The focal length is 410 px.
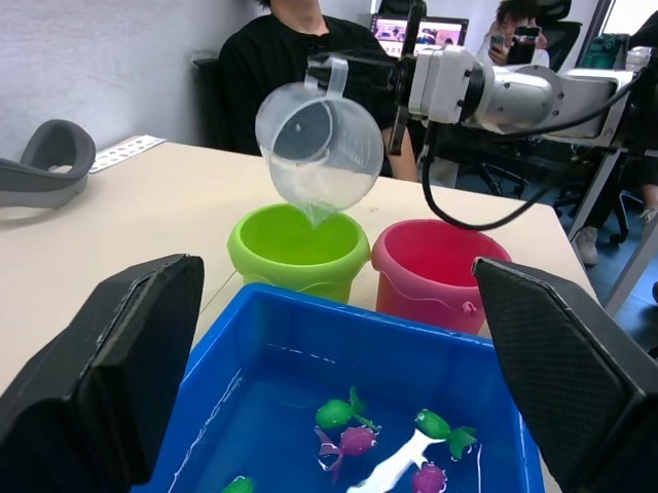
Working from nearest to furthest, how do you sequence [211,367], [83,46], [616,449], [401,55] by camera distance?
[616,449], [211,367], [401,55], [83,46]

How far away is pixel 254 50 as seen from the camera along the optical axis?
2.967 ft

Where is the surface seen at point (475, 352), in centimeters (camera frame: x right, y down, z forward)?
(9.3, 6.7, 25.0)

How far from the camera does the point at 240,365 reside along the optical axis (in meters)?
0.286

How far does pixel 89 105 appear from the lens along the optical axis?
68.8cm

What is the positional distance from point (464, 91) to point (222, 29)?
87.4 cm

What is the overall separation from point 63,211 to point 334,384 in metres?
0.457

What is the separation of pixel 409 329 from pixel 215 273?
0.249m

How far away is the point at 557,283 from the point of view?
0.075 metres

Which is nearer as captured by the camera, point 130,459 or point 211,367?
point 130,459

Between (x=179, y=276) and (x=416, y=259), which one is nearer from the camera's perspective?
(x=179, y=276)

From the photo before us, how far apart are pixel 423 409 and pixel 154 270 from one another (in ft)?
0.816

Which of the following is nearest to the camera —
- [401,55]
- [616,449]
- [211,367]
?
[616,449]

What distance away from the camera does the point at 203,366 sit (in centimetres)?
22.9

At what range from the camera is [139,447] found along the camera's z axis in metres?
0.065

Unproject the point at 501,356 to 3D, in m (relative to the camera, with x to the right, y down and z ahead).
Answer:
(0.039, 0.025, 0.088)

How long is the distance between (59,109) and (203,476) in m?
0.640

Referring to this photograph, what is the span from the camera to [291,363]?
301 millimetres

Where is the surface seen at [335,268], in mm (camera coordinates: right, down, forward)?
(7, 17, 299)

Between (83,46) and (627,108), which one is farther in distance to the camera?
(83,46)

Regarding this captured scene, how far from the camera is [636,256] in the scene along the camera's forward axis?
119.0cm

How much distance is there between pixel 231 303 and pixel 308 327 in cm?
5.5

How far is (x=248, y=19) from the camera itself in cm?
108.5
